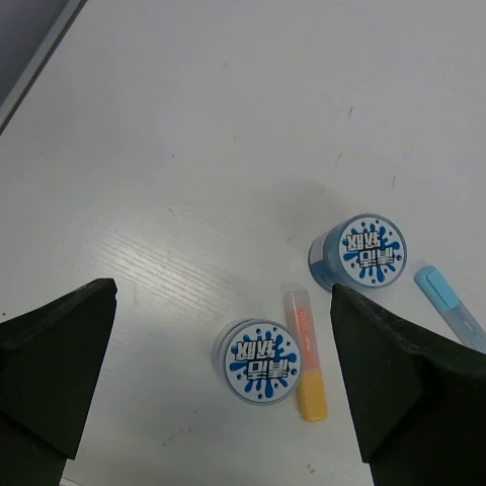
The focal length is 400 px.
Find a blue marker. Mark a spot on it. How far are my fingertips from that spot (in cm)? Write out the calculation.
Where the fingertips would meet: at (220, 291), depth: about 14.9 cm
Blue marker: at (429, 278), depth: about 38.9 cm
Forward = object depth - fingertip depth = 38.9 - 14.9 = 24.0 cm
Right of the fingertips: about 19.6 cm
Down from the fingertips: about 1.5 cm
Straight-line distance = sqrt(forward^2 + right^2 + down^2) = sqrt(24.0^2 + 19.6^2 + 1.5^2) = 31.0 cm
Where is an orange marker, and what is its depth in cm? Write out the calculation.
Location: (312, 399)
Edge pixels: (294, 290), (315, 420)
Span in the image = sqrt((315 - 294)^2 + (420 - 290)^2) = 132 px
Real span: about 11.6 cm
Depth = focal length * real span / span in the image = 400 * 11.6 / 132 = 35.2 cm
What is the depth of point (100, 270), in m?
0.359
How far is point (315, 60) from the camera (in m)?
0.432
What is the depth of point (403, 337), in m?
0.090
